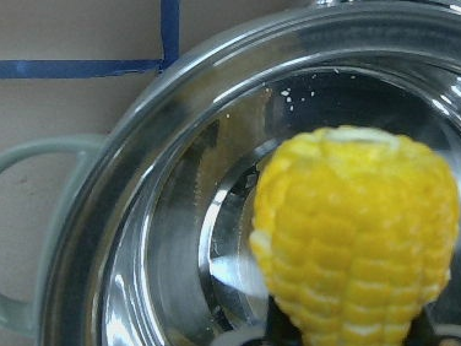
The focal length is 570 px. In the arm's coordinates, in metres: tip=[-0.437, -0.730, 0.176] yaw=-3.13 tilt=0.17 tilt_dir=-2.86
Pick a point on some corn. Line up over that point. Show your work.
Corn: pixel (358, 211)
Where the gripper would land: (339, 303)
Offset right in the image: about -0.005 m, ignoring height (the point only appears right of the landing spot because of the viewpoint)
Offset up in the image: about 0.036 m
Image right, in the arm's axes = (cos(yaw), sin(yaw)) = (cos(-3.13), sin(-3.13)) = (-1.000, -0.012)
Image up, in the arm's axes = (-sin(yaw), cos(yaw)) = (0.012, -1.000)
Move = offset right * image right + offset up * image up = -0.005 * (-1.000, -0.012) + 0.036 * (0.012, -1.000) = (0.005, -0.036) m
New position = tip + move = (-0.437, -0.730) + (0.005, -0.036) = (-0.432, -0.766) m
Length of the move = sqrt(0.005^2 + (-0.036)^2) = 0.036 m
Lined up already (within 0.02 m)? 0.036 >= 0.02, so no
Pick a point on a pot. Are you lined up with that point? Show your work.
Pot: pixel (148, 272)
Where the gripper would land: (339, 303)
Offset right in the image: about -0.062 m
Offset up in the image: about -0.022 m, ignoring height (the point only appears above the landing spot because of the viewpoint)
Image right, in the arm's axes = (cos(yaw), sin(yaw)) = (cos(-3.13), sin(-3.13)) = (-1.000, -0.012)
Image up, in the arm's axes = (-sin(yaw), cos(yaw)) = (0.012, -1.000)
Move = offset right * image right + offset up * image up = -0.062 * (-1.000, -0.012) + (-0.022) * (0.012, -1.000) = (0.062, 0.023) m
New position = tip + move = (-0.437, -0.730) + (0.062, 0.023) = (-0.375, -0.707) m
Length of the move = sqrt(0.062^2 + 0.023^2) = 0.066 m
Lined up (within 0.02 m)? 0.066 >= 0.02, so no
